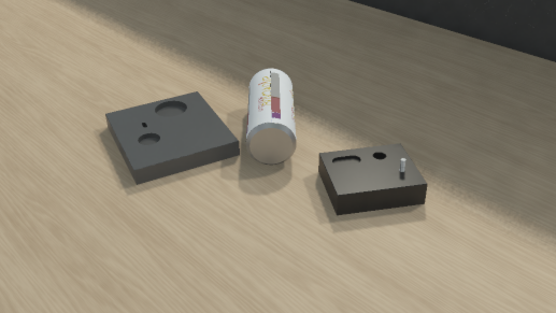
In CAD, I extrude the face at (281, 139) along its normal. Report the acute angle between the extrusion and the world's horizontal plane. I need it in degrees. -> 0°
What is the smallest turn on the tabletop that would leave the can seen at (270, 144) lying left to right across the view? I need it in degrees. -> 89°
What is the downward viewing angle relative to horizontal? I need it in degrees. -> 34°
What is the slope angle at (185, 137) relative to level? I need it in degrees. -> 0°
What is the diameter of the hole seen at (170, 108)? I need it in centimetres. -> 3.8 cm
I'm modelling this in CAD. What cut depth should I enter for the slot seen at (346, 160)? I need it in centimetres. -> 0.3 cm
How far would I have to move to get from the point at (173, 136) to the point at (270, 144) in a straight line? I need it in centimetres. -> 11.4 cm
